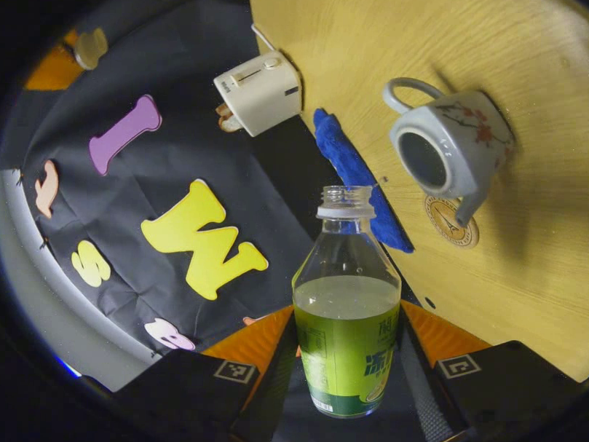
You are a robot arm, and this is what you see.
[INFO] distance the white toaster near (259, 92) to the spot at (254, 174): 256 mm
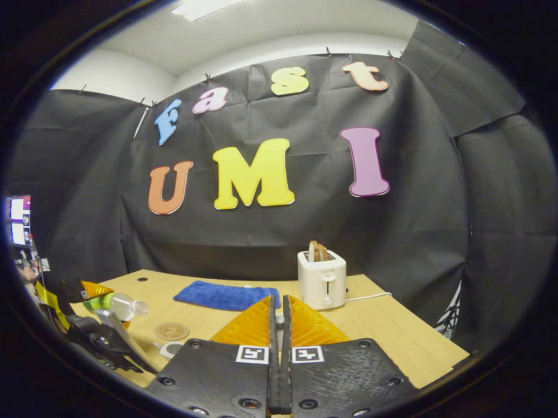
[INFO] distance the table near (390, 325) to the spot at (363, 270): 364 mm
